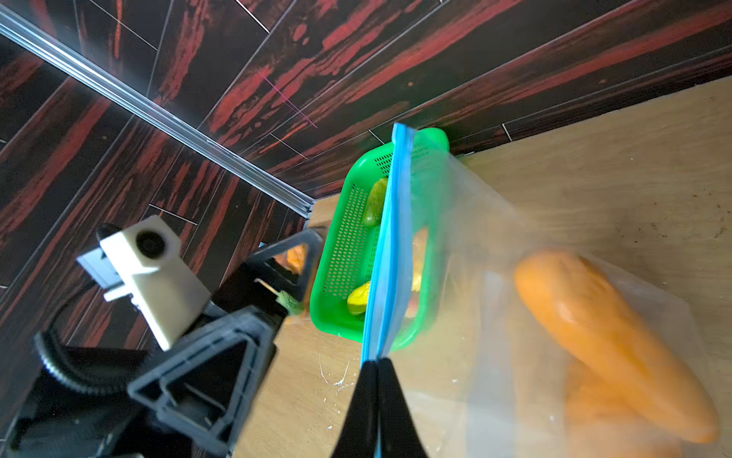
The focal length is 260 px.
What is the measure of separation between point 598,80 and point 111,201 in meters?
0.950

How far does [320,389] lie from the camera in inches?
20.86

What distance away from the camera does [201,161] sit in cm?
73.1

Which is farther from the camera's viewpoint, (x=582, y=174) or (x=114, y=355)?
(x=582, y=174)

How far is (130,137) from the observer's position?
623mm

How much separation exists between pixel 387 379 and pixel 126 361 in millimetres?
227

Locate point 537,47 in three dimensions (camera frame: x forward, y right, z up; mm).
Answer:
(327, 213, 214)

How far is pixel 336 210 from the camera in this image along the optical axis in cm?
58.0

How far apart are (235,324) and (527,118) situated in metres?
0.487

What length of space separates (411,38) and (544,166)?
0.274 m

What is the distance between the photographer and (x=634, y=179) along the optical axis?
0.328 metres

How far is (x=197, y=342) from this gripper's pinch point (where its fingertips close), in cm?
11.2

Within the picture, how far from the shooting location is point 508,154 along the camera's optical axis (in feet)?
1.503

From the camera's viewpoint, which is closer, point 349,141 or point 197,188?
point 349,141

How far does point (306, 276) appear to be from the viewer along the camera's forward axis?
0.259m

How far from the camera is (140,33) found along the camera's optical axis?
44.2cm

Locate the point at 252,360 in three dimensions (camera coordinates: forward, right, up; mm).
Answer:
(150, -70, -73)

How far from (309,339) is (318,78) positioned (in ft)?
1.718

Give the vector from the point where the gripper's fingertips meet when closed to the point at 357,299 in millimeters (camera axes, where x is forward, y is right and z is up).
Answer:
(440, -28, -89)

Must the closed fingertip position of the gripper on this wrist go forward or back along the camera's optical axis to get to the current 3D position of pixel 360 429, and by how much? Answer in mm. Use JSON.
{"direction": "back", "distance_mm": 32}

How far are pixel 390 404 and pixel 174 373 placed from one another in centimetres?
14.3

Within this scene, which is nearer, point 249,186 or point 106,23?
point 106,23

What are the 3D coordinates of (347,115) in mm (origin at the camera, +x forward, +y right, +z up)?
(504, -46, 205)

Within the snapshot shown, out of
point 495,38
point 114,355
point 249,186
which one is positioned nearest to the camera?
point 114,355

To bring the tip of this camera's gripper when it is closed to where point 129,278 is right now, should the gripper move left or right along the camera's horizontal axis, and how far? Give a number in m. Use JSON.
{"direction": "left", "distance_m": 0.153}

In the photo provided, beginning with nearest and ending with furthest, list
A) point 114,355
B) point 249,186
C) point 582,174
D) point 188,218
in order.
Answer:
1. point 114,355
2. point 582,174
3. point 188,218
4. point 249,186

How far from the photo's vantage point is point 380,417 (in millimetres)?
69
